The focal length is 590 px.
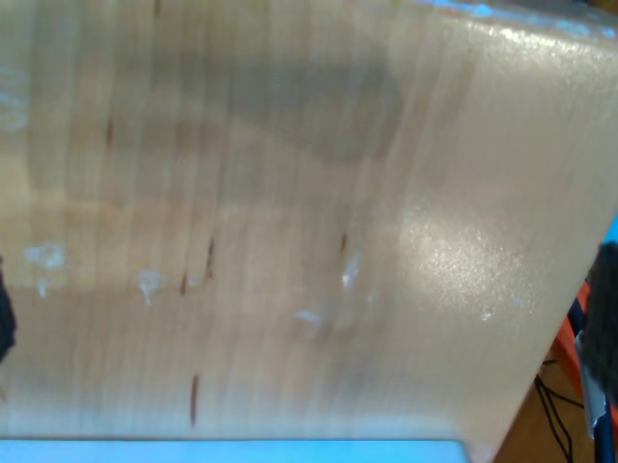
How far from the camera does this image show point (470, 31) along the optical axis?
4.11 inches

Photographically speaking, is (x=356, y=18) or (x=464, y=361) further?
(x=464, y=361)

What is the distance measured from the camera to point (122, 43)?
97mm

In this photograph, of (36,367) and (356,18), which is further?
(36,367)

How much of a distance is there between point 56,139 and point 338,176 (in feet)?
0.17

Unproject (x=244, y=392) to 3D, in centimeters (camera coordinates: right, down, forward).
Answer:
(-1.7, 3.9, 14.0)

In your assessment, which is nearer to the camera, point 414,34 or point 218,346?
point 414,34

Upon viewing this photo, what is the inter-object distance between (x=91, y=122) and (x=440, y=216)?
0.228ft

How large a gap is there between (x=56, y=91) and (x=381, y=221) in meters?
0.07

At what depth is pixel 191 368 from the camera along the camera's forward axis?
0.14 m

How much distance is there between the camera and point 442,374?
0.14 meters

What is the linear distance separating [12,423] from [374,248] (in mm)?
92

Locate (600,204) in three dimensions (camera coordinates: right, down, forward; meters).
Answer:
(0.061, -0.005, 0.126)

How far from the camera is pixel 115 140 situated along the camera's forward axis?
4.12 inches

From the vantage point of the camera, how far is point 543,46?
0.11 metres

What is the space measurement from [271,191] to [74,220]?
0.123 ft

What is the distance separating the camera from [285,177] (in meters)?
0.11

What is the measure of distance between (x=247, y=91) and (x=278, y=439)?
3.54 inches

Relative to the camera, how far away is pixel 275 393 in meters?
0.14

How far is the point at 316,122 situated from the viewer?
10.9cm

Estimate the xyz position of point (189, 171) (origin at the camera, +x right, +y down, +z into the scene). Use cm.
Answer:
(-2.4, -1.1, 11.1)
